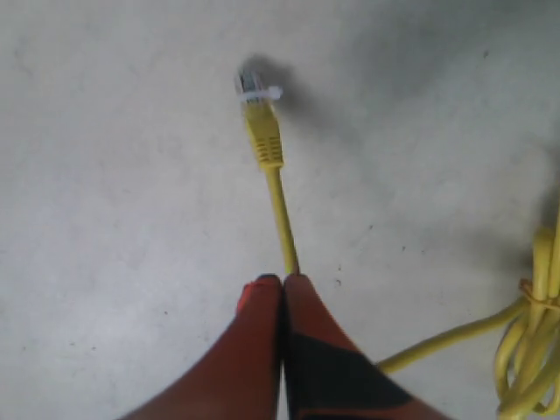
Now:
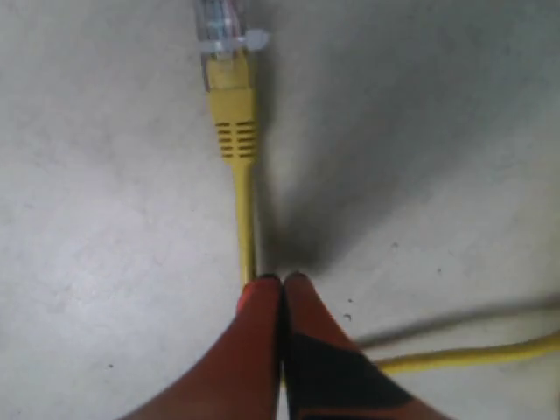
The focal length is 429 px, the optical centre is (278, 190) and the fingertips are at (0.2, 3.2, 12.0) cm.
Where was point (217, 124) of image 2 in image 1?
[256, 140]
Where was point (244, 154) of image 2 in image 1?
[276, 157]
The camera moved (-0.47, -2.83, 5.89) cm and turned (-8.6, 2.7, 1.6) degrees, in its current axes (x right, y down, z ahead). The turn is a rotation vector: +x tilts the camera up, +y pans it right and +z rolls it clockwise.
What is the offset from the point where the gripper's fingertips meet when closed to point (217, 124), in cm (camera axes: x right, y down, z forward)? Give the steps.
Match in image 1: (256, 140)
Lens distortion: small
With the camera's turn undone = (256, 140) rotated by (8.6, -2.7, -1.6) degrees = (232, 74)
Shift in y = 74 - 124 = -50 px
Pixels from centre = 74 - 190 = -116 px
Depth = (focal length · move down - pixels from centre · move ahead) / shift = (429 · (-2.83) - (-116) · 5.89) / (-50) = (-1214.07 - (-683.24)) / (-50) = -530.83 / (-50) = 10.6 cm
Right of the camera = (x - centre x) · depth / focal length = (217 - 278) · 10.6 / 429 = -1.5 cm
Down from the camera = (y - centre y) · depth / focal length = (124 - 190) · 10.6 / 429 = -1.6 cm
Offset = (right, down, depth) - fingertips = (-1.5, -1.6, 10.6) - (0.2, 3.2, 12.0) = (-1.7, -4.8, -1.4) cm
Would the fingertips close on that exact spot? no
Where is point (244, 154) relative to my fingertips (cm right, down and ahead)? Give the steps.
Match in image 1: (276, 157)
Lens distortion: small
With the camera's turn undone = (276, 157) rotated by (8.6, -2.7, -1.6) degrees = (254, 91)
Shift in y = 91 - 154 = -63 px
Pixels from centre = 91 - 190 = -99 px
Depth = (focal length · move down - pixels from centre · move ahead) / shift = (429 · (-2.83) - (-99) · 5.89) / (-63) = (-1214.07 - (-583.11)) / (-63) = -630.96 / (-63) = 10.0 cm
Right of the camera = (x - centre x) · depth / focal length = (244 - 278) · 10.0 / 429 = -0.8 cm
Down from the camera = (y - centre y) · depth / focal length = (154 - 190) · 10.0 / 429 = -0.8 cm
Offset = (right, down, depth) - fingertips = (-0.8, -0.8, 10.0) - (0.2, 3.2, 12.0) = (-1.0, -4.0, -2.0) cm
Would the fingertips close on that exact spot? no
